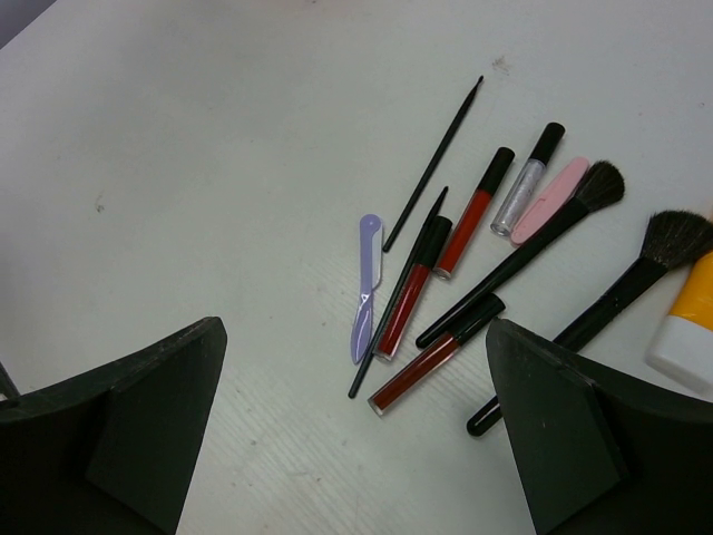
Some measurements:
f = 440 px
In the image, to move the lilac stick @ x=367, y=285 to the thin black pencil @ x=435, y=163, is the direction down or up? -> Up.
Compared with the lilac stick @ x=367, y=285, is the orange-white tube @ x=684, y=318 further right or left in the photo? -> Right.
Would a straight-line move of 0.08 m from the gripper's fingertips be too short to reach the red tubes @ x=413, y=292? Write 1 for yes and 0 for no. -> 1
